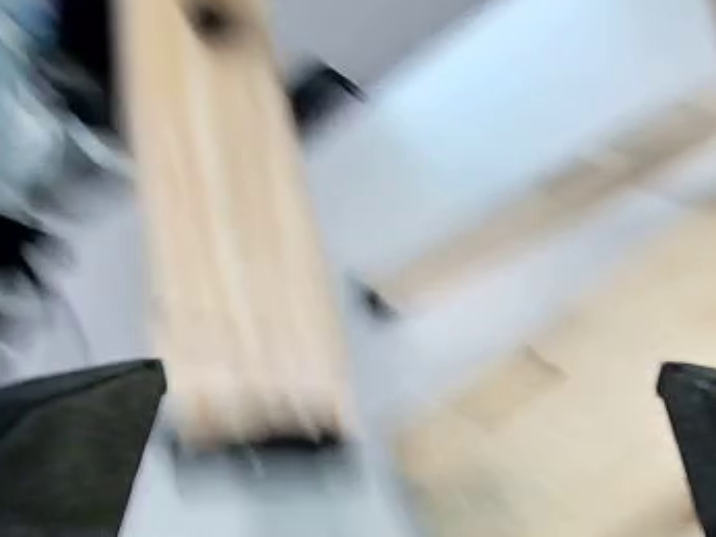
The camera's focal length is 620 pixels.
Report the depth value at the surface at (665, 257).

Maybe 10.4 inches.

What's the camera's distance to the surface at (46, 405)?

About 2.8 inches.

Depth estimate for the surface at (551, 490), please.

That's 7.9 inches.

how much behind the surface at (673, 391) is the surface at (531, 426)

Estimated 5.3 inches.

